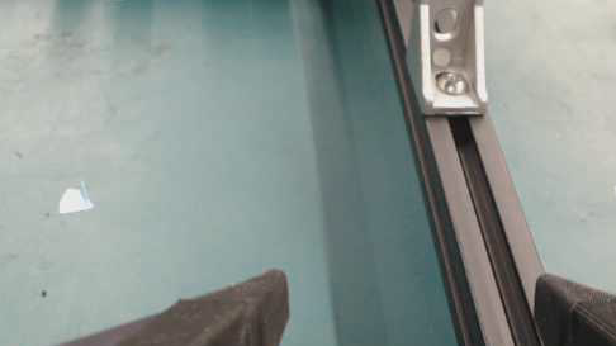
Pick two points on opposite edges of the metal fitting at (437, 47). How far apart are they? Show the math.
Physical size ≈ 2.2 cm
Edges: (408, 47), (483, 47)
Apparent size = 483 − 408 = 75 px
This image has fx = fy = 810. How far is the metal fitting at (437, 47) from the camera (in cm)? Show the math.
Depth = focal length × physical size / apparent size = 810 × 2.2 / 75 = 23.8 cm
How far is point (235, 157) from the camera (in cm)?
26.3
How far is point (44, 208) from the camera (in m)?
0.24
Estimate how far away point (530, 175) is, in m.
0.28
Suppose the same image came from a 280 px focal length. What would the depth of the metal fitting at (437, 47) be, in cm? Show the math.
Depth = focal length × physical size / apparent size = 280 × 2.2 / 75 = 8.2 cm
